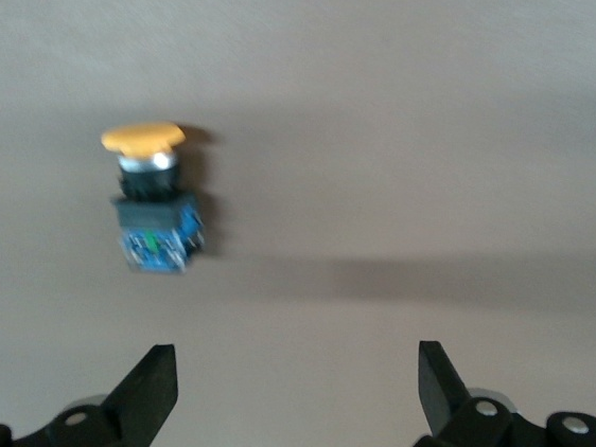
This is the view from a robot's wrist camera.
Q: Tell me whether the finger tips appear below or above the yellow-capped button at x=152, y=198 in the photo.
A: Below.
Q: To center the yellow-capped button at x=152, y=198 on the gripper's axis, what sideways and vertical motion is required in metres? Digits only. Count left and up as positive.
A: (+0.081, +0.057)
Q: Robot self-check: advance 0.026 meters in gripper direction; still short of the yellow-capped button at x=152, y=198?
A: Yes.
